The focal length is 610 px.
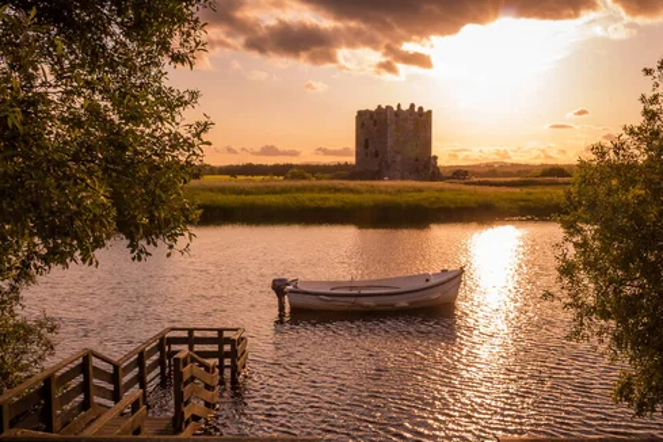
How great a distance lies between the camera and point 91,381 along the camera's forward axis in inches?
567

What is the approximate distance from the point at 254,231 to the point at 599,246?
211 ft

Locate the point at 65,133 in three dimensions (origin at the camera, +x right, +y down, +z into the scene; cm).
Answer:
(-520, -171, 1219)

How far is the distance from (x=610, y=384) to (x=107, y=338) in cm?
2276

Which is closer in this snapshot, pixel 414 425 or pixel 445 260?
pixel 414 425

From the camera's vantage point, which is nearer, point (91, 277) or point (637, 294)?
point (637, 294)

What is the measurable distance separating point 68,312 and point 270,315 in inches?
457

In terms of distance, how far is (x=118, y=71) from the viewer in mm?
16268

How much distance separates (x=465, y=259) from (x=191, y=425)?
4265 centimetres

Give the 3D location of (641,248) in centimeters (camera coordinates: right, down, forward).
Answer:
(671, 60, 1293)

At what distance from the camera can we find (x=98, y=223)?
38.5ft

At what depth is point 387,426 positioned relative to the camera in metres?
18.8

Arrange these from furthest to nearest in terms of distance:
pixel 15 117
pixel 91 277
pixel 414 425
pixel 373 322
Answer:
pixel 91 277 → pixel 373 322 → pixel 414 425 → pixel 15 117

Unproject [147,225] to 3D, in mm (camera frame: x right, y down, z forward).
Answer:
(-4233, 115, 14173)

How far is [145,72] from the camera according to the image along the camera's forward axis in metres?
16.5

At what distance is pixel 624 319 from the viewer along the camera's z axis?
1370cm

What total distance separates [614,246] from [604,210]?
33.8 inches

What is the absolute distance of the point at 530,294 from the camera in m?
41.2

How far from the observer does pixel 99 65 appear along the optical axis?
615 inches

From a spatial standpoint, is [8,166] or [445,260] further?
[445,260]

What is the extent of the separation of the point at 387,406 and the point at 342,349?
809 centimetres

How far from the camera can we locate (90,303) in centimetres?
3820

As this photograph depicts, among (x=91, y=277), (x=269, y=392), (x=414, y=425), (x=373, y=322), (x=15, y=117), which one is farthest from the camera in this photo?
(x=91, y=277)
